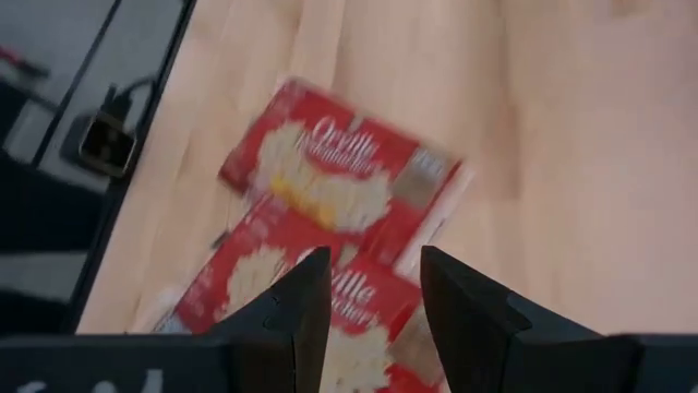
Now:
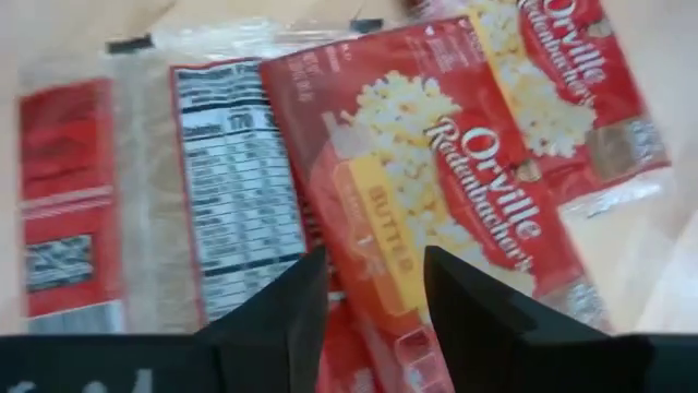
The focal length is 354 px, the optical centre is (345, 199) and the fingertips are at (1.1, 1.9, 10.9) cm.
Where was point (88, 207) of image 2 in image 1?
out of view
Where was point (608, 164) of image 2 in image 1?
[419, 194]
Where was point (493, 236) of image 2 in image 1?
[343, 316]
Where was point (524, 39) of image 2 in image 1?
[316, 166]
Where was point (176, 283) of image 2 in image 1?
out of view
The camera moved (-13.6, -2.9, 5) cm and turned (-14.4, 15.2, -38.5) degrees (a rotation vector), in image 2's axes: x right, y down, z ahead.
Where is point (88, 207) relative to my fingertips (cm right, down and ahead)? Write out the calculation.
Same point in image 1: out of view, so can't triangulate
Depth by eye ≈ 12.2 cm
Right of the camera = (x - centre x) * depth / focal length = (88 - 345) * 12.2 / 354 = -8.9 cm
Down from the camera = (y - centre y) * depth / focal length = (207 - 199) * 12.2 / 354 = 0.3 cm
From the fingertips = (right, down, depth) - fingertips = (-8.9, 0.3, 12.2) - (1.1, 1.9, 10.9) = (-10.0, -1.6, 1.3) cm
Would closing now pinch that exact spot? no
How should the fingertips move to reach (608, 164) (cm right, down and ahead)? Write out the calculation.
Same point in image 1: (419, 194)
Lens distortion: small
Corrected for the turn = (419, 194) rotated by (14.4, -15.2, 38.5) degrees = (347, 127)
Shift in x = 347 - 608 = -261 px
Pixels from centre = 347 - 345 = 2 px
Depth = (focal length * move right - pixels from centre * move ahead) / shift = (354 * (-13.6) - 2 * 5) / (-261) = (-4814.4 - 10) / (-261) = -4824.4 / (-261) = 18.5 cm
Right of the camera ≈ 13.9 cm
Down from the camera ≈ -1.8 cm
From the fingertips = (right, down, depth) - fingertips = (13.9, -1.8, 18.5) - (1.1, 1.9, 10.9) = (12.8, -3.7, 7.6) cm
Would closing now pinch that exact spot? no
